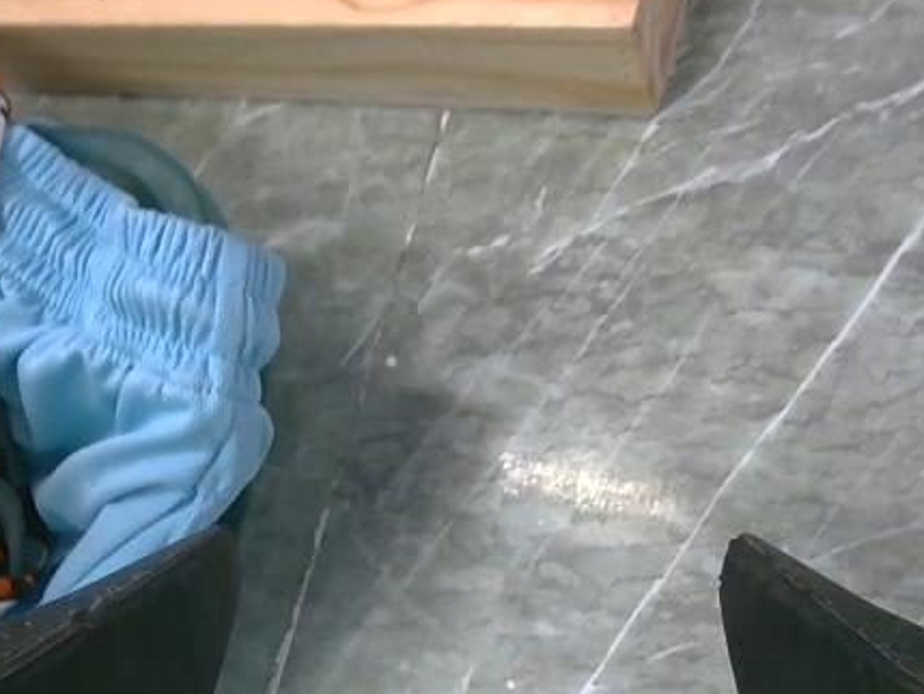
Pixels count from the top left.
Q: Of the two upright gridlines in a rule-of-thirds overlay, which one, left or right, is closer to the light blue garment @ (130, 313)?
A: left
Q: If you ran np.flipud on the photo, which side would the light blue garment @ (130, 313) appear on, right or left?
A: left
